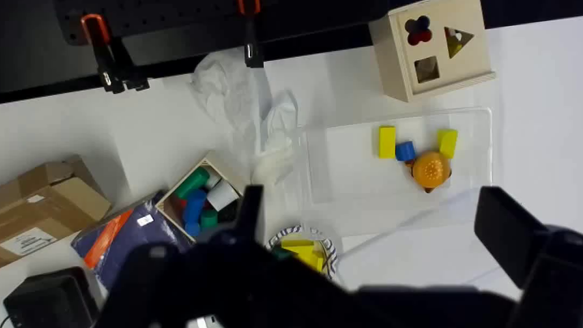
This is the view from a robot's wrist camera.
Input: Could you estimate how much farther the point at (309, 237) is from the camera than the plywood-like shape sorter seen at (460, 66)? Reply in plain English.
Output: The gap is 18.1 centimetres.
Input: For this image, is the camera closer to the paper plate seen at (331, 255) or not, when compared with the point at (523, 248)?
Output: No.
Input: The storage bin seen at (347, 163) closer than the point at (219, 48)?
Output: No.
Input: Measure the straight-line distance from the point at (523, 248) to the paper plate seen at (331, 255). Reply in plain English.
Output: They're about 68.9 centimetres apart.
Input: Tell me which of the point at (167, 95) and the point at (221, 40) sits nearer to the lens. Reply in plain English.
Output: It's the point at (221, 40).
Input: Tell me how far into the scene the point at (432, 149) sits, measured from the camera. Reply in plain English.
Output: 76.7 centimetres.
